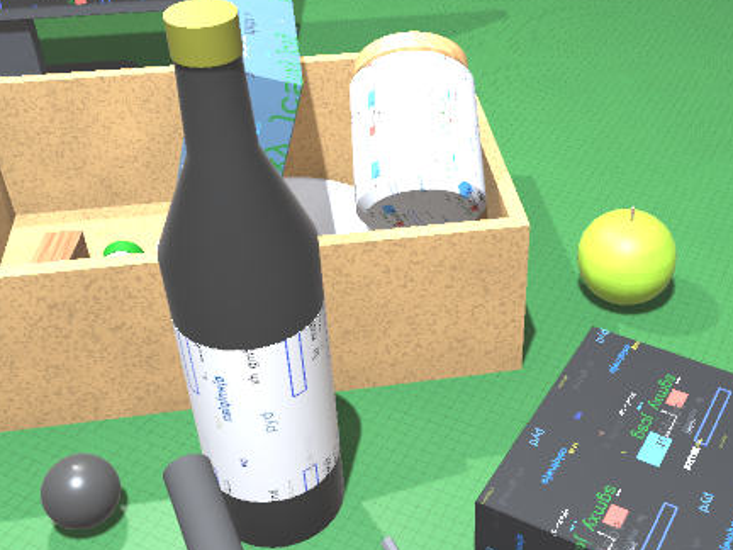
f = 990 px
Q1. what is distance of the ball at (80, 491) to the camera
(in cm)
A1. 56.3

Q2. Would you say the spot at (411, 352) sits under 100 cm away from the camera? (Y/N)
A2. Y

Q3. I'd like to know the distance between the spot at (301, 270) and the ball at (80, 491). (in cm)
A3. 19.9

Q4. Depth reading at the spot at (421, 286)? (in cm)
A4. 61.9

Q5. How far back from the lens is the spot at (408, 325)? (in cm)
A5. 63.7

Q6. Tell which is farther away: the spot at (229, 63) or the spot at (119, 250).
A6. spot at (119, 250)

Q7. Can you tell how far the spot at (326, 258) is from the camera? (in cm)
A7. 59.9

